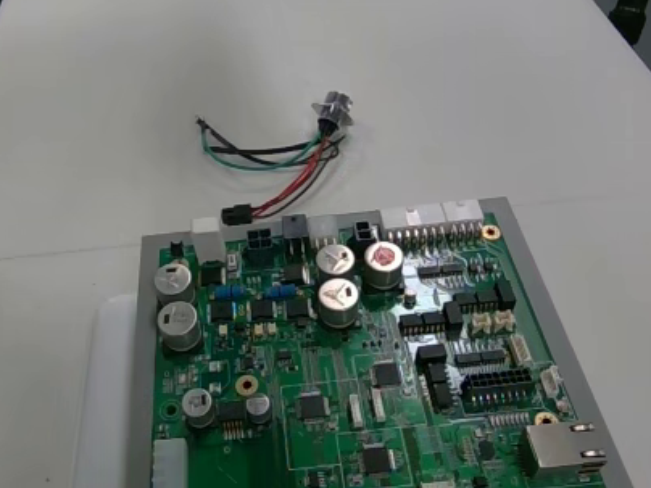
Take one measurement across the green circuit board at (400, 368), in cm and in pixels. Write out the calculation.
True size ≈ 17.0 cm
Edges: (153, 393), (549, 354)
Size in the image = √((549 − 153)² + (393 − 354)²) = 398 px
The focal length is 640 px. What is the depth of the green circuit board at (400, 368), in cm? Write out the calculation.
Depth = focal length × true size ÷ size in the image = 640 × 17.0 ÷ 398 = 27.3 cm
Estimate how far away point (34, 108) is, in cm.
66.0
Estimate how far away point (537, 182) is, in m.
0.534
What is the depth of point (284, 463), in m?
0.251
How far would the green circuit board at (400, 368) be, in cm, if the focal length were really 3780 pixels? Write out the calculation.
Depth = focal length × true size ÷ size in the image = 3780 × 17.0 ÷ 398 = 161.5 cm
